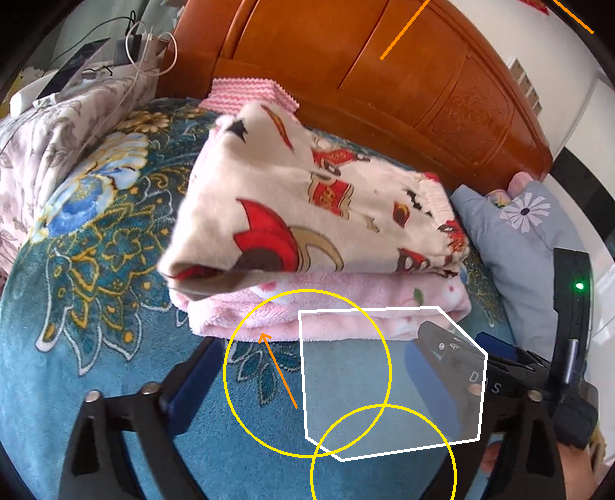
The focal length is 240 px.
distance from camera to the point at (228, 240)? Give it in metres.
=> about 0.078 m
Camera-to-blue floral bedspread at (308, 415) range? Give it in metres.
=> about 0.138 m
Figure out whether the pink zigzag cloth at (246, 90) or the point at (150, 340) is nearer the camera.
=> the point at (150, 340)
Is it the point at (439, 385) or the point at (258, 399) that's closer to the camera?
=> the point at (439, 385)
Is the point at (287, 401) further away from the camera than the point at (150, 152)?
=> no
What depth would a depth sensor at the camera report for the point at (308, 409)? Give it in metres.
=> about 0.141 m
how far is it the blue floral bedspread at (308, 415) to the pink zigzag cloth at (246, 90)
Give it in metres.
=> about 0.586 m
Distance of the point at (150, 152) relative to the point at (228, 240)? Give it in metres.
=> about 0.266 m
